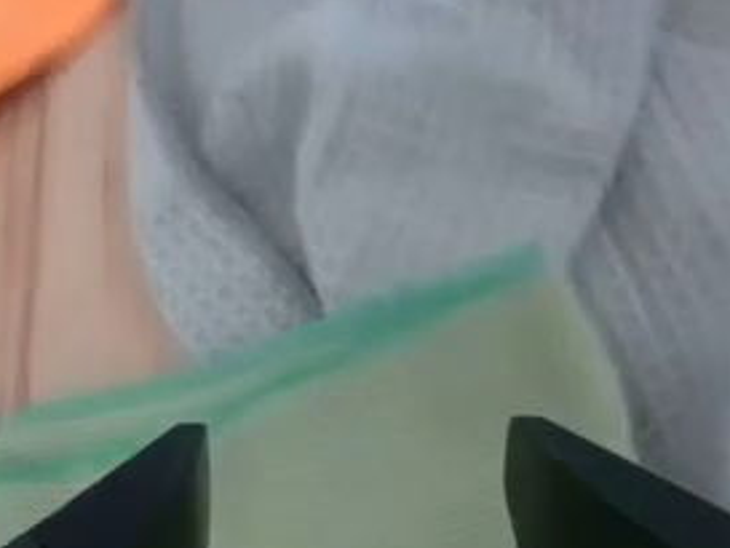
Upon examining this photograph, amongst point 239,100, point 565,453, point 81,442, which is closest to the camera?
point 565,453

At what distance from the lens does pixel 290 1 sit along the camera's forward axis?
0.884ft

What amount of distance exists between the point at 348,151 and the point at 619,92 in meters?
0.075

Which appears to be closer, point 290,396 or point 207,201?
point 290,396

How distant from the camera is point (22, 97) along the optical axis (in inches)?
12.18

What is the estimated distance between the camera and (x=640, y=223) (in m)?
0.241

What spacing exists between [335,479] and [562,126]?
0.112 metres

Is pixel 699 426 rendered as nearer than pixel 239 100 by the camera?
Yes

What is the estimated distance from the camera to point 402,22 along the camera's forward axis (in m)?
0.243

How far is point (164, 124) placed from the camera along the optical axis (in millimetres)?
285

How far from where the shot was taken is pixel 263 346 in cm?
24.0

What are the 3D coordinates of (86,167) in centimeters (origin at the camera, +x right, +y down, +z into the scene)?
(-9.5, -3.6, 28.8)

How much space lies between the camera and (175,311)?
0.255 meters

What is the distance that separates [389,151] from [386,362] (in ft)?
0.196

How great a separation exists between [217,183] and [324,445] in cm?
9.5

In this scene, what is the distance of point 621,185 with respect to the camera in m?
0.246

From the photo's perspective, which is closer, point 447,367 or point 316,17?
point 447,367

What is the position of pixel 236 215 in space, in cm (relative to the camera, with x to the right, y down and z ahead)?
(-4.0, -1.8, 26.6)

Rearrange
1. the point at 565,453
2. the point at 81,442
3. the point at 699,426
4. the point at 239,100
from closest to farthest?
the point at 565,453 < the point at 699,426 < the point at 81,442 < the point at 239,100

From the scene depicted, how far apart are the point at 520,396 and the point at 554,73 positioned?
0.088 metres

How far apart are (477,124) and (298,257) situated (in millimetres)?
63

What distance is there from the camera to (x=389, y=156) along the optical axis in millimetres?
245

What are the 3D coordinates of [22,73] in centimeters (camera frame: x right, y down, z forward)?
(-12.5, -7.3, 30.6)
